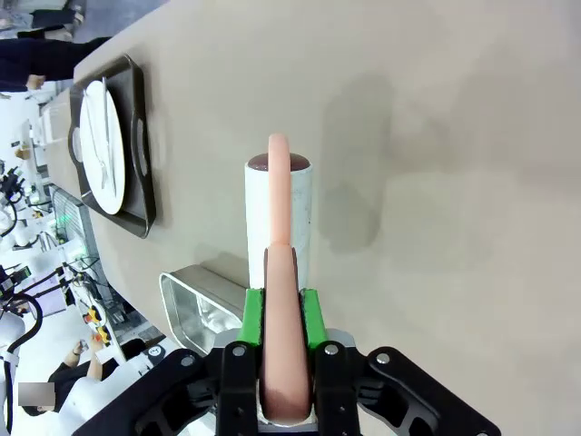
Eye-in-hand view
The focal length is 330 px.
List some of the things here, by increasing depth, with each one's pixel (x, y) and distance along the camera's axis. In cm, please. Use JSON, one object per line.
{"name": "white cylindrical container", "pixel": [256, 170], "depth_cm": 18.3}
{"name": "black tray", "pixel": [137, 213], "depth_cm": 53.2}
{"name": "white plate", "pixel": [93, 132], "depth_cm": 55.5}

